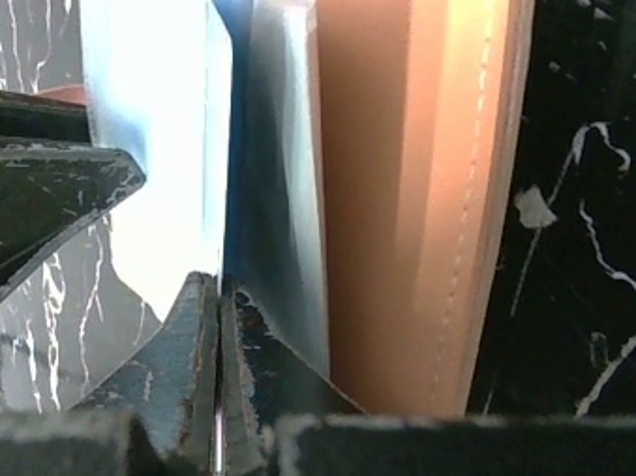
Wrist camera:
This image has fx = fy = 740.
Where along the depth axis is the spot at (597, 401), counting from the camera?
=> 11.2 cm
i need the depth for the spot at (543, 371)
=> 11.8 cm
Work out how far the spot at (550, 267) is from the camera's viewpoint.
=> 11.3 cm
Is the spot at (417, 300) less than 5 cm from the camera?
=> No
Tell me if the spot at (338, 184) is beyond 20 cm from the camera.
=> No
